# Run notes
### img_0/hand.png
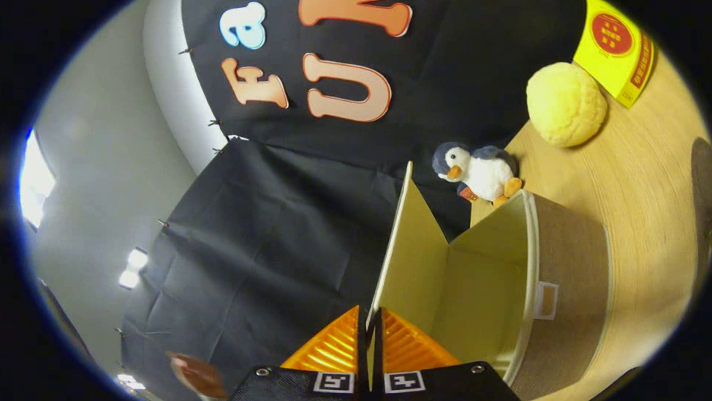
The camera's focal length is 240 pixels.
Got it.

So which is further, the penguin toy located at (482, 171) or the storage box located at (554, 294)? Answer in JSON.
{"value": "penguin toy"}
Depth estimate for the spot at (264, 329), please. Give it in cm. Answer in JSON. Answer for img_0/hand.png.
{"value_cm": 75.2}
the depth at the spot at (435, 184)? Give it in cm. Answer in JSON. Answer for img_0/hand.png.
{"value_cm": 98.7}
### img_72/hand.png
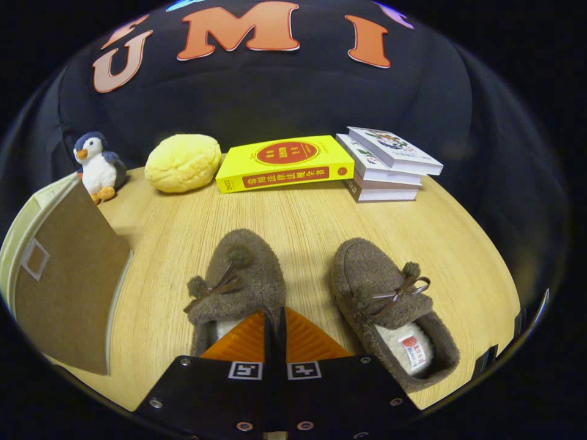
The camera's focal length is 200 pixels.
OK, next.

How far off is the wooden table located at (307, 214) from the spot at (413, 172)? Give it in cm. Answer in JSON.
{"value_cm": 25.1}
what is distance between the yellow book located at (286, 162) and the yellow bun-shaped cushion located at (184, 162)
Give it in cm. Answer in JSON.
{"value_cm": 20.1}
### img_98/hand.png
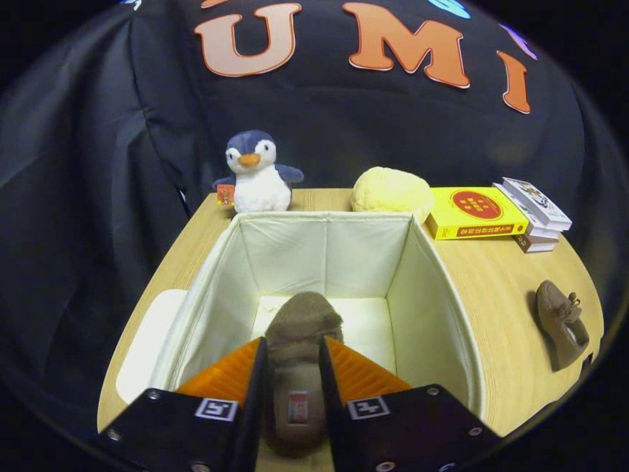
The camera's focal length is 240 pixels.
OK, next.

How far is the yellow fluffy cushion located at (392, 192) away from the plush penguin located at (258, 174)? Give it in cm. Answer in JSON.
{"value_cm": 25.5}
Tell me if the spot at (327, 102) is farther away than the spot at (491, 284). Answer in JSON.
{"value": true}
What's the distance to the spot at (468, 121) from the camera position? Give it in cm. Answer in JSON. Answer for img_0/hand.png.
{"value_cm": 68.1}
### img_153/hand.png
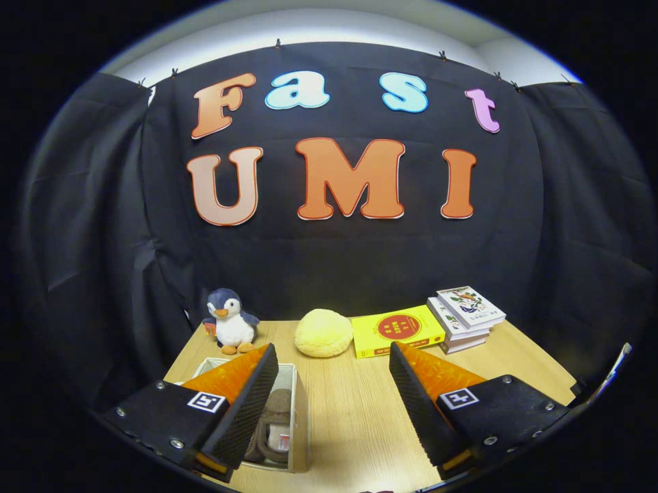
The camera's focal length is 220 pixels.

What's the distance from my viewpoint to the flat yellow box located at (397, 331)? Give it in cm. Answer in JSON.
{"value_cm": 60.5}
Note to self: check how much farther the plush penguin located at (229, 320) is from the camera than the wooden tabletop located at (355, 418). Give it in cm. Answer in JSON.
{"value_cm": 22.5}
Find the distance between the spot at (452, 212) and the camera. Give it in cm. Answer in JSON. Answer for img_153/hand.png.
{"value_cm": 76.3}
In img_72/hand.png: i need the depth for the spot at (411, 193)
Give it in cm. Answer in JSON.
{"value_cm": 38.9}
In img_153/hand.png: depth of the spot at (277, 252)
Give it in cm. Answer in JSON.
{"value_cm": 81.0}
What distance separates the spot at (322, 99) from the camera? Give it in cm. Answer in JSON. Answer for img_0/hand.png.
{"value_cm": 81.2}
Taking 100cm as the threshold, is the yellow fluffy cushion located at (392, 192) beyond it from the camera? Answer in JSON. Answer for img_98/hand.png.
{"value": false}
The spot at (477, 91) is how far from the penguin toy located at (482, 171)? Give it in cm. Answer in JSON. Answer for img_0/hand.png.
{"value_cm": 30.0}
